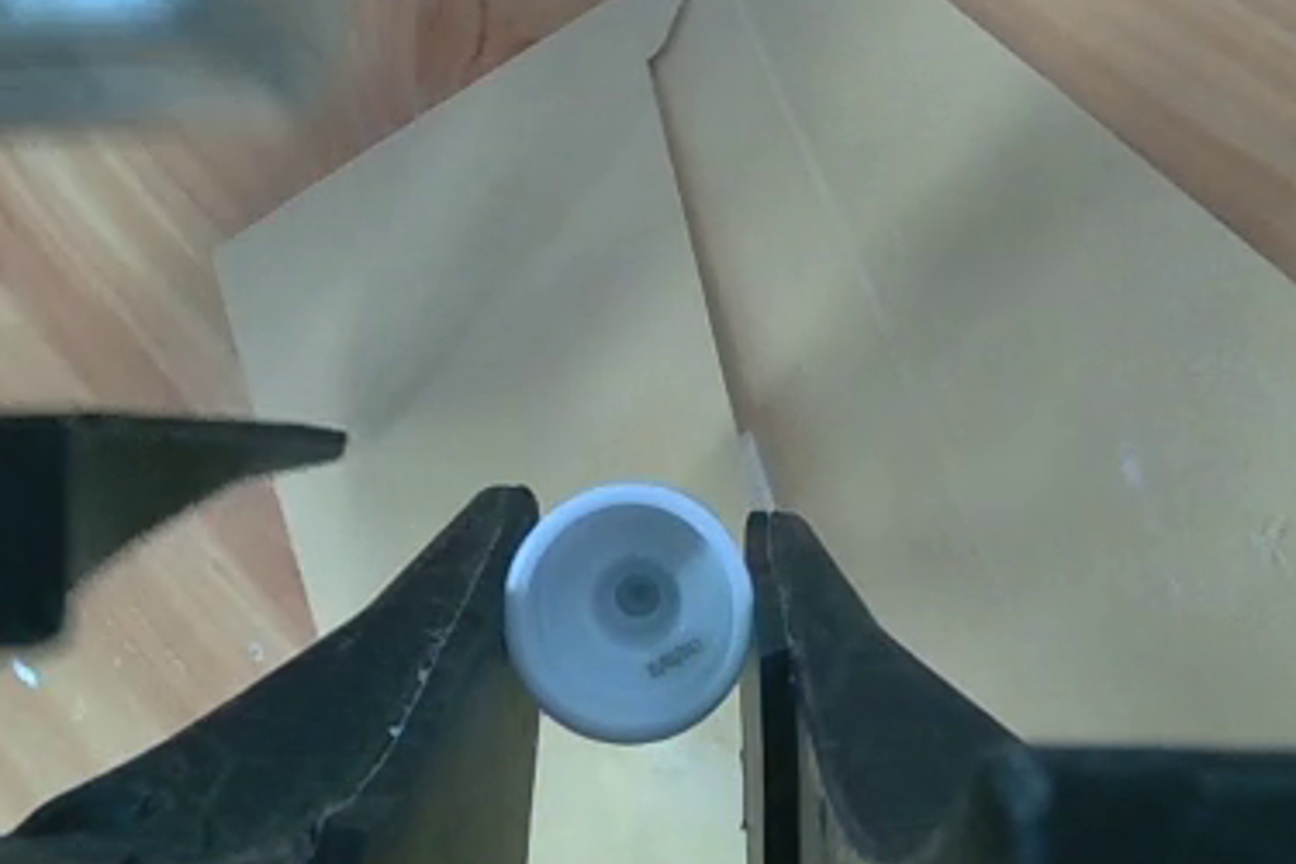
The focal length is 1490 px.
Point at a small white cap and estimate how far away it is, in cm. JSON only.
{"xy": [630, 603], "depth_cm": 12.6}
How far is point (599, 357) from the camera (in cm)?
24.0
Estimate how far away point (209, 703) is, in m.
0.26
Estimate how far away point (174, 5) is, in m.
0.08
